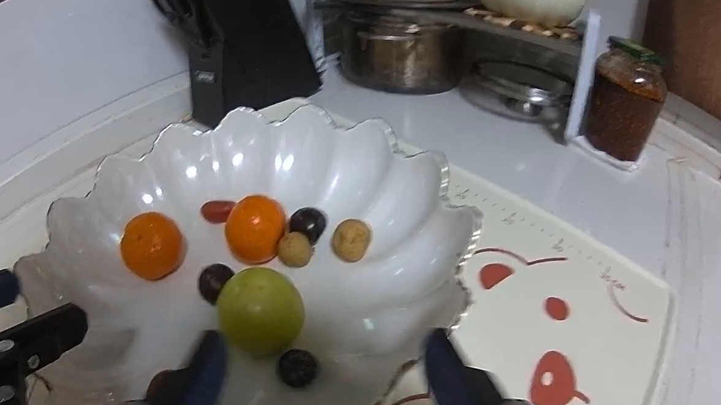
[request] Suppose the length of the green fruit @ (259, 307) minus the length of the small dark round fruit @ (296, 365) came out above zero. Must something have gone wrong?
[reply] no
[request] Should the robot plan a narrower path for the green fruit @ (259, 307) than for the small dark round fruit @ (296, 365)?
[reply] no
